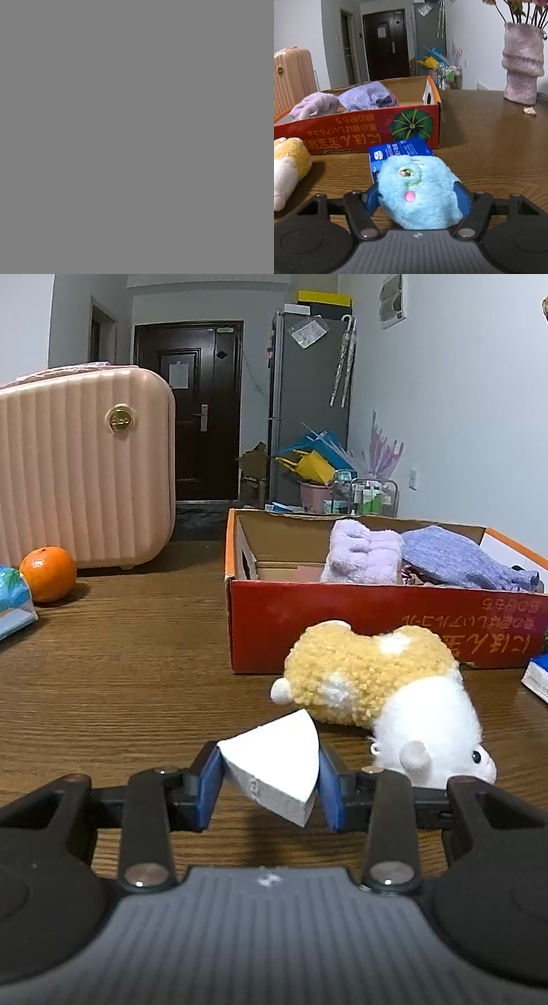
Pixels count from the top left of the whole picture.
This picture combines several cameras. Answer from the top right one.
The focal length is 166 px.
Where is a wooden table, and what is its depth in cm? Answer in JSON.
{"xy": [496, 140], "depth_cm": 25.6}
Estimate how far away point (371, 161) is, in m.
0.185
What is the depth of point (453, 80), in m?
1.797
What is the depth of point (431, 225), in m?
0.108
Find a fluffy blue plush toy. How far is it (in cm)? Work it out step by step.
Position in the image: (418, 189)
Edges: (380, 193), (454, 191)
Size in pixels = sqrt((454 - 380)**2 + (193 - 191)**2) = 74 px
Physical size ~ 5.8 cm
Depth = focal length * physical size / size in pixels = 166 * 5.8 / 74 = 13.0 cm
